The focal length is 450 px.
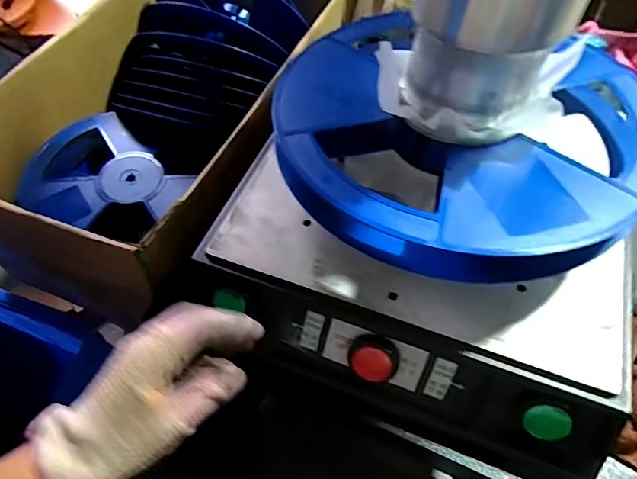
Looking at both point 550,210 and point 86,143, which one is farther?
point 86,143

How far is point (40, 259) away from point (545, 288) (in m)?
0.715

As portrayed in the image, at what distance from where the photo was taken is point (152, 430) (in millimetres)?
269

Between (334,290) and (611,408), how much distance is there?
0.228m

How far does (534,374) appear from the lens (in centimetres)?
38.4

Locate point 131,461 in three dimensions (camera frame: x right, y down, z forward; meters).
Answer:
(-0.119, 0.141, 0.268)

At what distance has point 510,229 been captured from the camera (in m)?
0.342

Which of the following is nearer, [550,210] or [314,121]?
[550,210]

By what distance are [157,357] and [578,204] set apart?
1.055 ft

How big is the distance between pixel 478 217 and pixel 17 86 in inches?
26.59

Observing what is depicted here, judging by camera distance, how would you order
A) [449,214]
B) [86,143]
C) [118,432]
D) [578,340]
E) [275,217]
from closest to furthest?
[118,432] → [449,214] → [578,340] → [275,217] → [86,143]

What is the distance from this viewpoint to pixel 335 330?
1.367 ft

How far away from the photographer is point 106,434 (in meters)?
0.262

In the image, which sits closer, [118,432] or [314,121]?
[118,432]

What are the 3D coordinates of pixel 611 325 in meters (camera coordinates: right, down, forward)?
(0.237, 0.072, 0.397)

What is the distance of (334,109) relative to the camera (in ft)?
1.367

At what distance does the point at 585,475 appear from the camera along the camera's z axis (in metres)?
0.386

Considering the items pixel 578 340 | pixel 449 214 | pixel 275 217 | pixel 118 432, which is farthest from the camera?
pixel 275 217

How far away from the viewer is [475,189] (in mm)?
367

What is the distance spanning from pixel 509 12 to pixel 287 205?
0.241 m

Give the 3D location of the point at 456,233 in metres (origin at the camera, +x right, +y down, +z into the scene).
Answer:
(0.095, -0.003, 0.333)

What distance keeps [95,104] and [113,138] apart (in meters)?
0.140

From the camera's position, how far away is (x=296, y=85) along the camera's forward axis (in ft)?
1.440
